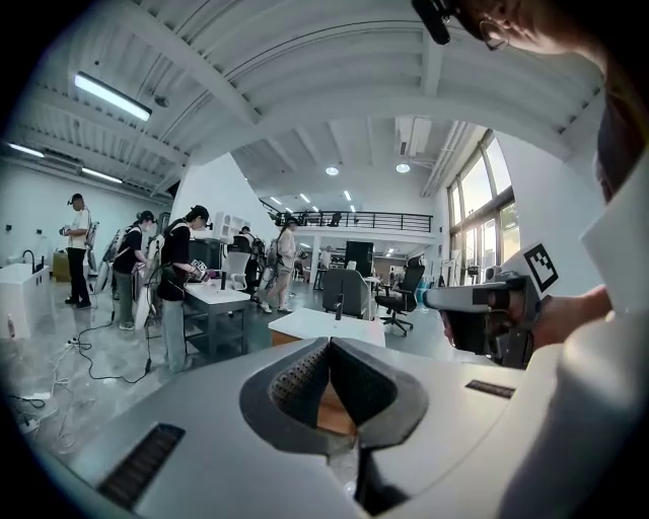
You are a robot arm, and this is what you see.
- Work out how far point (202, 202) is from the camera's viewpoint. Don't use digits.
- Two hundred seventy-three centimetres
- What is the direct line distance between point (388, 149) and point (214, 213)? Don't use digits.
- Six hundred fifty centimetres
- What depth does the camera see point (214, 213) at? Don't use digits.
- Three hundred fifteen centimetres
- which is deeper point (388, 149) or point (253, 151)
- Point (253, 151)
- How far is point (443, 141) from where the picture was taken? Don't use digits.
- Three hundred forty-six centimetres
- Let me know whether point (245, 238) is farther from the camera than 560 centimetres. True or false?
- False
